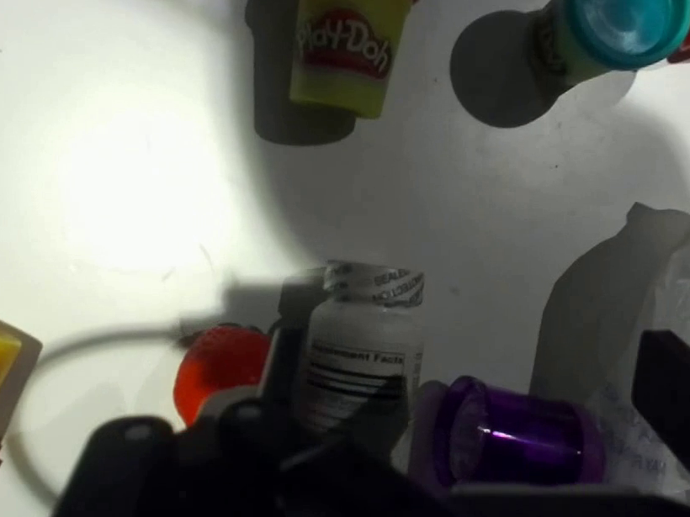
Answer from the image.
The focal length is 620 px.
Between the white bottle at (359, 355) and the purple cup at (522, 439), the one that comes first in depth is the white bottle.
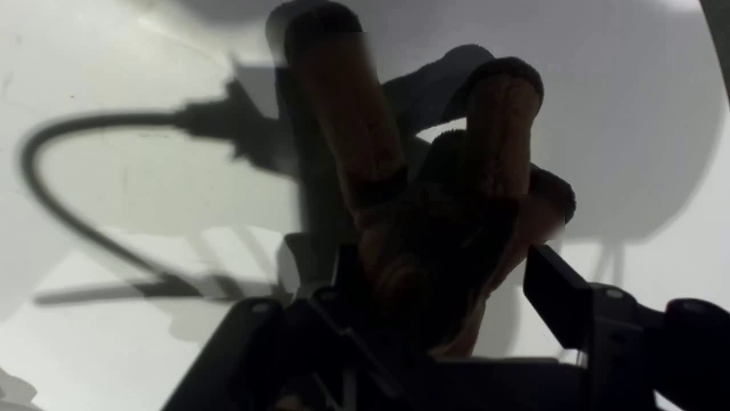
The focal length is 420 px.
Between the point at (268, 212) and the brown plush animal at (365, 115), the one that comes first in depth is the brown plush animal at (365, 115).
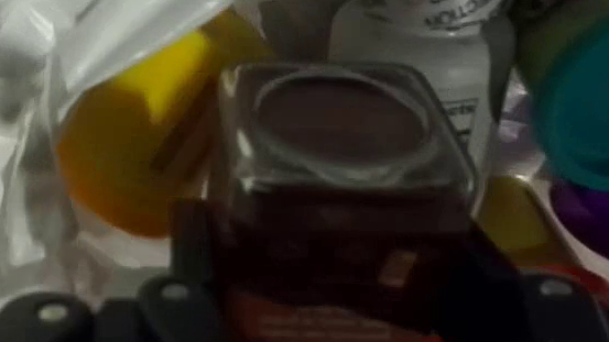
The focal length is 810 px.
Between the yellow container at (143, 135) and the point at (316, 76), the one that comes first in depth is the point at (316, 76).
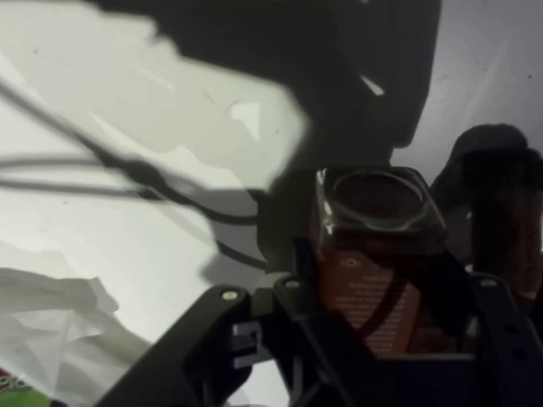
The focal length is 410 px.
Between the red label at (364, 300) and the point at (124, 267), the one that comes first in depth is the red label at (364, 300).
